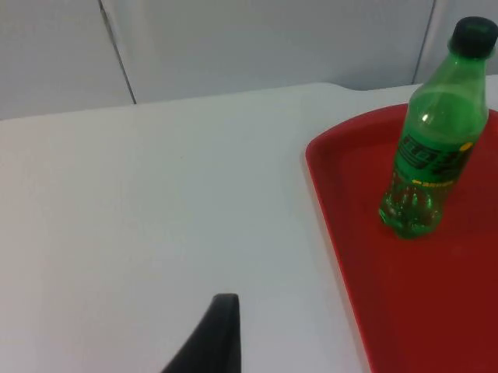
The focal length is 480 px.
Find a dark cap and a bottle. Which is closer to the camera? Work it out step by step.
Dark cap: pixel (475, 36), depth ≈ 32.3 cm
Bottle: pixel (447, 116), depth ≈ 37.0 cm
Compare the depths: 32.3 < 37.0
Closer: dark cap
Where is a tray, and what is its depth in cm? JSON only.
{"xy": [422, 293], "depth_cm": 46.7}
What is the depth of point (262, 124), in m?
0.621
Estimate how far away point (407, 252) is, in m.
0.495
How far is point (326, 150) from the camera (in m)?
0.575
